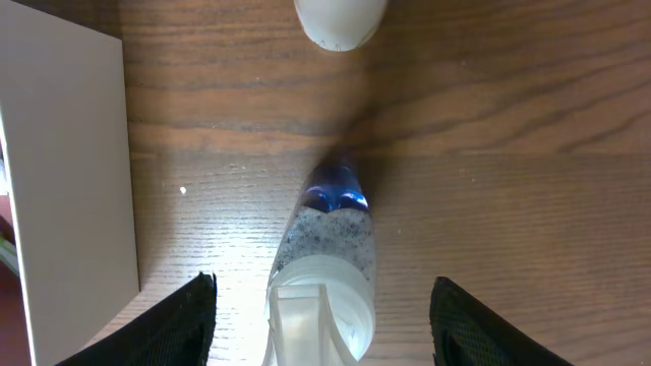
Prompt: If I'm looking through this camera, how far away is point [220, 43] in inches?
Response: 8.6 in

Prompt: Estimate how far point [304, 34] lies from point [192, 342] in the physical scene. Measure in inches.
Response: 7.7 in

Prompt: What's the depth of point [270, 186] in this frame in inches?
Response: 9.4 in

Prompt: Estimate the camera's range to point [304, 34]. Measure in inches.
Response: 8.6 in

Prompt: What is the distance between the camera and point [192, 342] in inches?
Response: 3.2 in

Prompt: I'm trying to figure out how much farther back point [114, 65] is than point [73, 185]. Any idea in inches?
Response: 1.3 in

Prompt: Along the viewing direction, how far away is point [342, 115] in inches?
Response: 8.9 in

